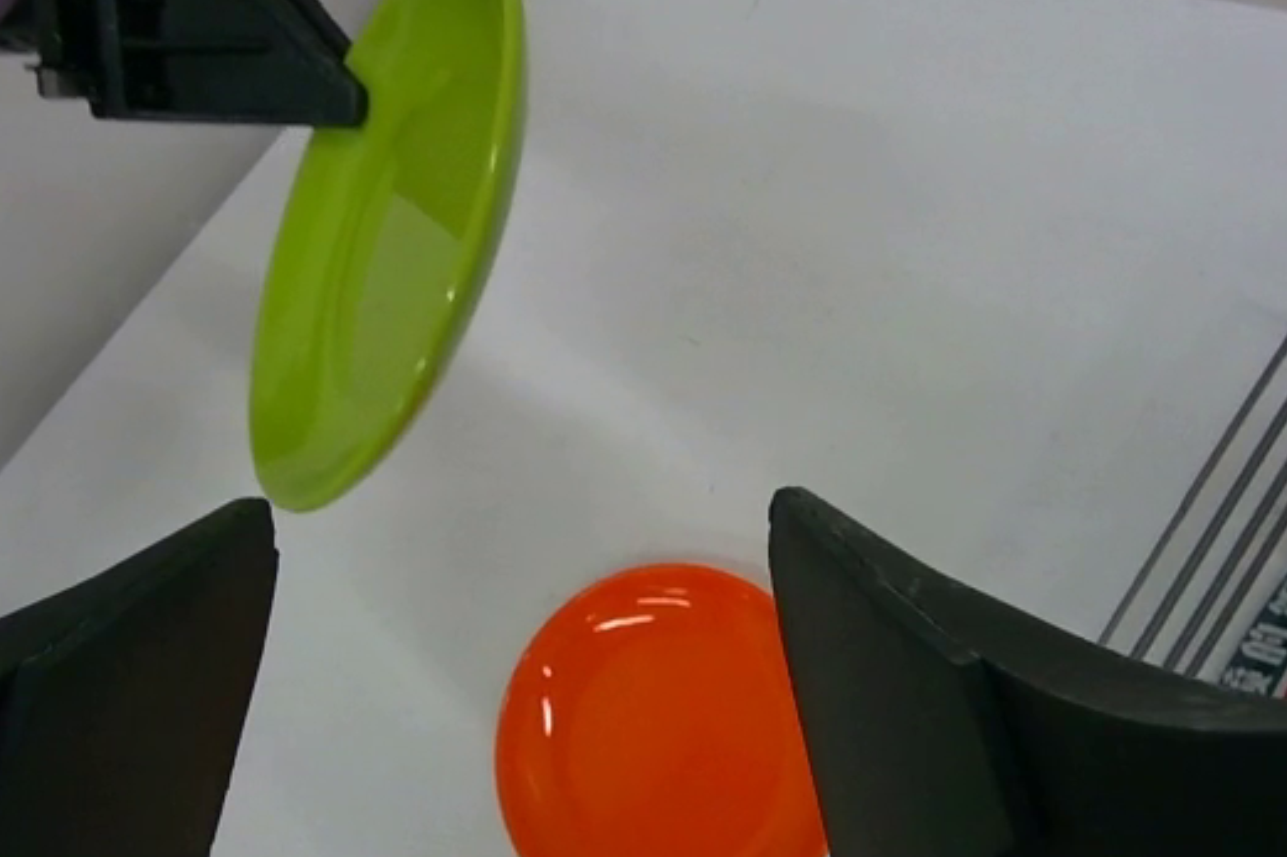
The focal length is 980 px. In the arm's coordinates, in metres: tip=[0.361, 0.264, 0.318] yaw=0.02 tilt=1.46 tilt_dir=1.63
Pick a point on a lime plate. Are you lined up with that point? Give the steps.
Lime plate: pixel (384, 255)
Going straight down, the gripper lands at: (836, 814)
Gap right in the picture ≈ -0.068 m
Gap up in the picture ≈ 0.116 m
Picture right, in the arm's axes = (cos(yaw), sin(yaw)) = (cos(0.02), sin(0.02)) = (1.000, 0.020)
Picture up, in the arm's axes = (-sin(yaw), cos(yaw)) = (-0.020, 1.000)
Move = gap right * picture right + gap up * picture up = -0.068 * (1.000, 0.020) + 0.116 * (-0.020, 1.000) = (-0.070, 0.115) m
New position = tip + move = (0.361, 0.264) + (-0.070, 0.115) = (0.291, 0.379) m
Length of the move = sqrt((-0.070)^2 + 0.115^2) = 0.135 m
Lined up (within 0.02 m)? 0.135 >= 0.02, so no
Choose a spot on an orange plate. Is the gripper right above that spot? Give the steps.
Orange plate: pixel (653, 769)
Going straight down, the gripper lands at: (836, 814)
Gap right in the picture ≈ -0.071 m
Gap up in the picture ≈ 0.022 m
Picture right, in the arm's axes = (cos(yaw), sin(yaw)) = (cos(0.02), sin(0.02)) = (1.000, 0.020)
Picture up, in the arm's axes = (-sin(yaw), cos(yaw)) = (-0.020, 1.000)
Move = gap right * picture right + gap up * picture up = -0.071 * (1.000, 0.020) + 0.022 * (-0.020, 1.000) = (-0.071, 0.021) m
New position = tip + move = (0.361, 0.264) + (-0.071, 0.021) = (0.290, 0.285) m
Length of the move = sqrt((-0.071)^2 + 0.021^2) = 0.074 m
Lined up (within 0.02 m)? 0.074 >= 0.02, so no
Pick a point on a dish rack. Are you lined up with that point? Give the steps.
Dish rack: pixel (1233, 601)
Going straight down, the gripper lands at: (836, 814)
Gap right in the picture ≈ 0.153 m
Gap up in the picture ≈ 0.059 m
Picture right, in the arm's axes = (cos(yaw), sin(yaw)) = (cos(0.02), sin(0.02)) = (1.000, 0.020)
Picture up, in the arm's axes = (-sin(yaw), cos(yaw)) = (-0.020, 1.000)
Move = gap right * picture right + gap up * picture up = 0.153 * (1.000, 0.020) + 0.059 * (-0.020, 1.000) = (0.152, 0.062) m
New position = tip + move = (0.361, 0.264) + (0.152, 0.062) = (0.513, 0.326) m
Length of the move = sqrt(0.152^2 + 0.062^2) = 0.164 m
Lined up (within 0.02 m)? 0.164 >= 0.02, so no
